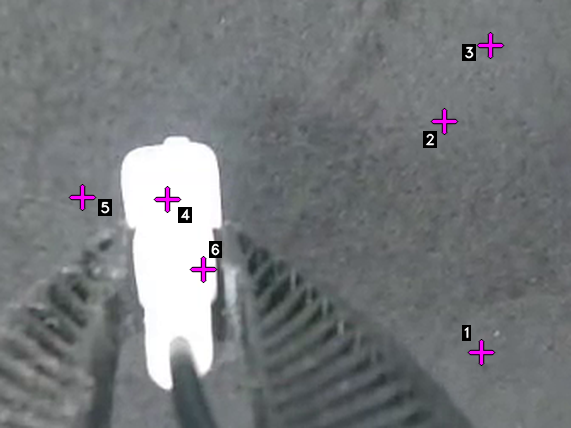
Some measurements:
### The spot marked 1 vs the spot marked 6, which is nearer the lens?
spot marked 6

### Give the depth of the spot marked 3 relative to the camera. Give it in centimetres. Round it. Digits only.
15

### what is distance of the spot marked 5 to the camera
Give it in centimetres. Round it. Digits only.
15

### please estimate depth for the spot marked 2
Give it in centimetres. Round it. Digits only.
16

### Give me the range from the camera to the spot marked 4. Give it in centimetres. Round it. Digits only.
12

